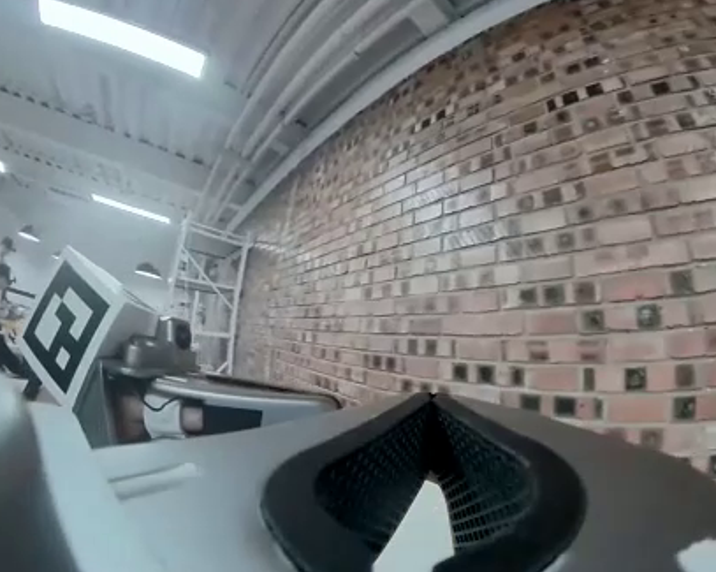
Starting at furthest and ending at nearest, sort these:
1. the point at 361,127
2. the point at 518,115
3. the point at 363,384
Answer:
the point at 361,127 > the point at 363,384 > the point at 518,115

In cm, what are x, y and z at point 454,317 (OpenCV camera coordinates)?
(25.4, 8.8, 67.4)

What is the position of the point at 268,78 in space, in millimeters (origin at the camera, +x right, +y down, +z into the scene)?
(-651, -1293, 1463)

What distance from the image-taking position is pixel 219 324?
9.318 feet

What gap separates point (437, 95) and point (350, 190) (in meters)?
0.592

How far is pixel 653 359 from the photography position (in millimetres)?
283

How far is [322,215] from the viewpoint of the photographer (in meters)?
1.470

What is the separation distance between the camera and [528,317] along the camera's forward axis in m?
0.507

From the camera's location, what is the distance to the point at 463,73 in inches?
31.93

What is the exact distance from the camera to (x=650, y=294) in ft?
0.994

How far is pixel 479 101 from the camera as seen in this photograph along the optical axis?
72.5 cm

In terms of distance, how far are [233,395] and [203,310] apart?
318.7cm

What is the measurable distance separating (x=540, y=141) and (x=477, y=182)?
21.5 cm

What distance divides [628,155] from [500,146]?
0.361m

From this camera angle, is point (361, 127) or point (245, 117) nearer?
point (361, 127)

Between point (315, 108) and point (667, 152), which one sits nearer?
point (667, 152)

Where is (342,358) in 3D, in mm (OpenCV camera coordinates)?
(-69, 287, 1071)

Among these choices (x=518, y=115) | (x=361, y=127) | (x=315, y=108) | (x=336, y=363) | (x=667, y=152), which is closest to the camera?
(x=667, y=152)

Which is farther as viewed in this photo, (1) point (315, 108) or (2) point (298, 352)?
(1) point (315, 108)

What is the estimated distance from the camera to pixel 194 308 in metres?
2.752

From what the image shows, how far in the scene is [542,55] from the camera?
0.537 meters

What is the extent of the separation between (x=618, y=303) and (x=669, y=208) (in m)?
0.231

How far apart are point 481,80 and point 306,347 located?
1.379 meters
